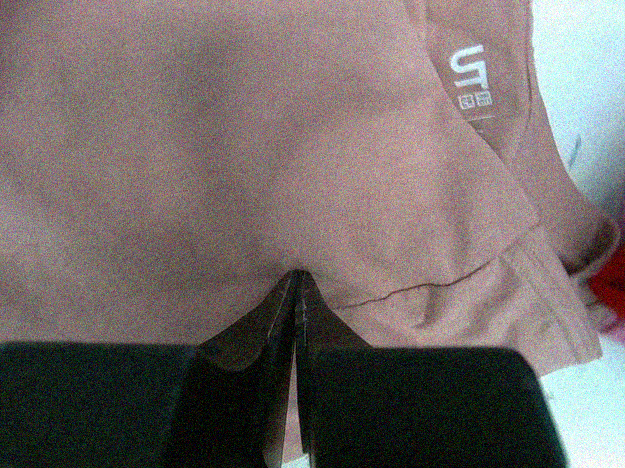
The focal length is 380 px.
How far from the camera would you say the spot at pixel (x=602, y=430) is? About 8.4 inches.
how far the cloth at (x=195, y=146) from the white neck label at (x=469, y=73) About 3.9 inches.
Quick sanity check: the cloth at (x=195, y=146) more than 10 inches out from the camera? No
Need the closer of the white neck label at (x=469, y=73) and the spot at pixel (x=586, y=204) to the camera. The white neck label at (x=469, y=73) is nearer the lens.
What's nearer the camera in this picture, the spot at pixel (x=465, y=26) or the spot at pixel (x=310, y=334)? The spot at pixel (x=310, y=334).
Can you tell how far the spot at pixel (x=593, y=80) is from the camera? I'd estimate 5.8 inches.
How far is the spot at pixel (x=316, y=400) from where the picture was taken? It's about 1.3 inches away.
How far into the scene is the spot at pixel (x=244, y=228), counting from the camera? The camera is 5.5 inches from the spot at pixel (x=244, y=228).
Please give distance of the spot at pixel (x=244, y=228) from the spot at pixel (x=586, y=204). Approximately 5.4 inches.
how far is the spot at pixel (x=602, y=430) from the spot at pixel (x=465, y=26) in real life Just about 8.9 inches.
